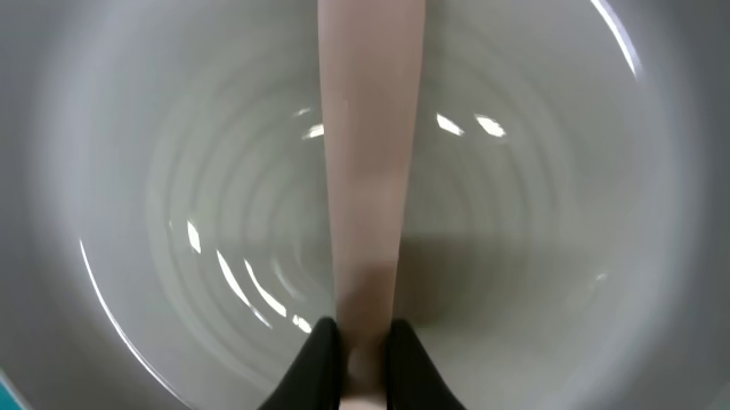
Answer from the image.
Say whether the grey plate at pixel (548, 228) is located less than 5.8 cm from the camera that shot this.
no
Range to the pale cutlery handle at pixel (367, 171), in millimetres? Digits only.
81
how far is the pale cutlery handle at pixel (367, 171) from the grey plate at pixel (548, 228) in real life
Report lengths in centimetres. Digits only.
4.8
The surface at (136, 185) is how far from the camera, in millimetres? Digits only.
92
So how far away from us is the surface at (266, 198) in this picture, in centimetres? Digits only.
9.2
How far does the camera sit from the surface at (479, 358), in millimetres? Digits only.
99
